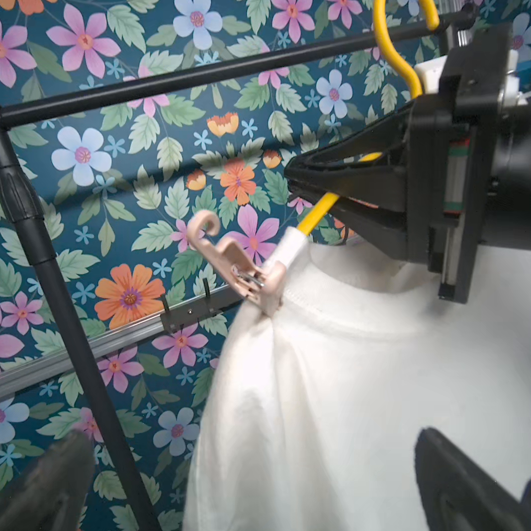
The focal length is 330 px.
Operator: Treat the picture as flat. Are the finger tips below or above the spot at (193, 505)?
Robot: Above
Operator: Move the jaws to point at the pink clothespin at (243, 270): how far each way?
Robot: Left by 0.3 inches, then up by 0.4 inches
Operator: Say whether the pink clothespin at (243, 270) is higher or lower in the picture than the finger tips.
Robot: Higher
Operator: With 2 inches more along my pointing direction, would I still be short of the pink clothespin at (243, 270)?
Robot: Yes
